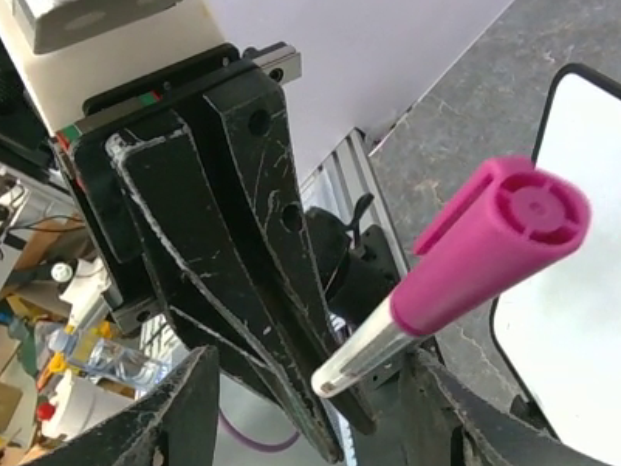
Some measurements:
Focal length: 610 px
- Give the 3D distance separating the surface at (353, 137) and the surface at (341, 332).
- 309 millimetres
- What distance separates the surface at (225, 454) from the camera?
- 85 millimetres
- Out of the surface at (219, 75) and the surface at (353, 137), which one is the farther away?
- The surface at (353, 137)
